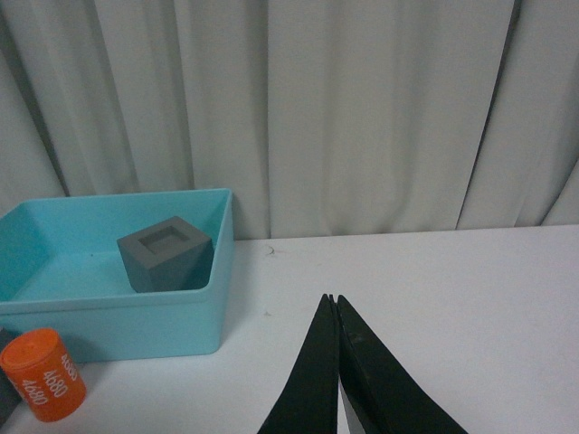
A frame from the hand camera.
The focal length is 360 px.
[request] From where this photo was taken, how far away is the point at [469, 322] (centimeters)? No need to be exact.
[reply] Depth: 45 cm.
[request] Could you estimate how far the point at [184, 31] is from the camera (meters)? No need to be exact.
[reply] 0.43 m.
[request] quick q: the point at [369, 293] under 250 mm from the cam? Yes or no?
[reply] no
